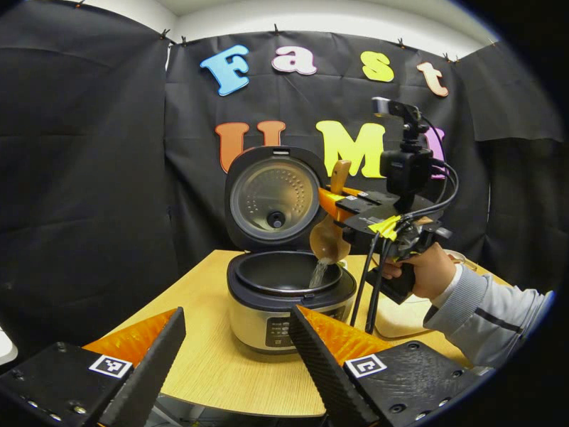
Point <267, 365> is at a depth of 0.312 m.
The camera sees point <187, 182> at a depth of 0.971 m.
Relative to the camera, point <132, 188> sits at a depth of 0.771 m.
